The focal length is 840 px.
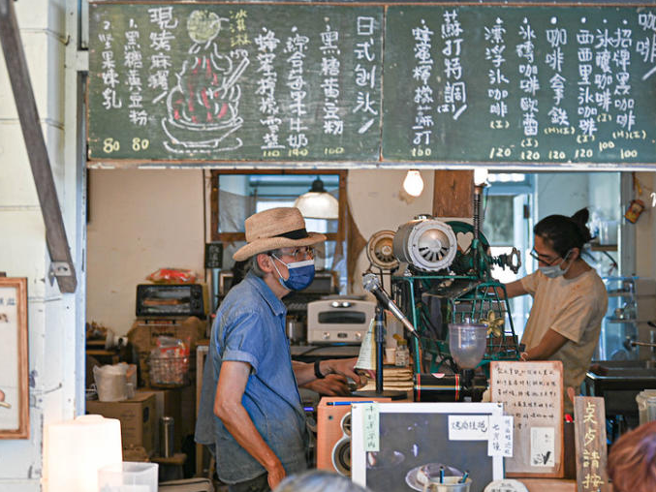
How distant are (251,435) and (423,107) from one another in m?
1.37

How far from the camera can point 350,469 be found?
3.04 metres

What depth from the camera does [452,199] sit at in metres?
6.81

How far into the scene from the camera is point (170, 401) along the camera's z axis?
6972 millimetres

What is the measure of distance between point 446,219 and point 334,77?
302cm

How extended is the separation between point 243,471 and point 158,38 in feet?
5.47

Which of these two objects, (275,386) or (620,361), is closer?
(275,386)

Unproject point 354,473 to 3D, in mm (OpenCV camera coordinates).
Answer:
(90, 776, 2870)

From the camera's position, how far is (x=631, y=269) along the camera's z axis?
20.9 feet

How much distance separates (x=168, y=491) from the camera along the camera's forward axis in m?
3.63

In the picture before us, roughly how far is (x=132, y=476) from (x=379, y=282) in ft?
4.75

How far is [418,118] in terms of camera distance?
9.43 feet

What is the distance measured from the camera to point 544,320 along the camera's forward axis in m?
4.91

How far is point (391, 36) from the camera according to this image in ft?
9.44

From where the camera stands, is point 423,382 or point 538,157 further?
point 423,382

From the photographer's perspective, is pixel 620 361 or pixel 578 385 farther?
pixel 620 361

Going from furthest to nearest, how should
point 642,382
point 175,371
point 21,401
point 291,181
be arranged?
point 291,181
point 175,371
point 642,382
point 21,401

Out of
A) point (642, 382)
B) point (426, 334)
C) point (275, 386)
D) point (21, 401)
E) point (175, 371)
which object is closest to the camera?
point (21, 401)

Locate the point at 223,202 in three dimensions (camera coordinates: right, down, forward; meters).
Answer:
(-1.04, -0.43, 8.43)

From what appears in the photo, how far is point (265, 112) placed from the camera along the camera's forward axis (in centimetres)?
290

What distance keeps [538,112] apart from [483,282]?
1.30 m

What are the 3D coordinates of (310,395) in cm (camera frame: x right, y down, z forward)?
(-13, 109, 614)

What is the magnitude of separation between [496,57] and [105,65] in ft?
4.42
